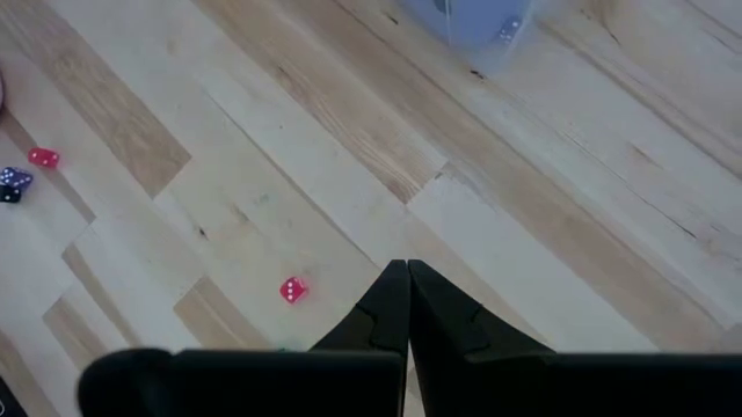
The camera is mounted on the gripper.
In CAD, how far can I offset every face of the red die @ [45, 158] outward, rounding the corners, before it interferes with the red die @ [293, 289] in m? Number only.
0.225

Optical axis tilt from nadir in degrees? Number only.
11

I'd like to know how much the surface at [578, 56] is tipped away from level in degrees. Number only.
0

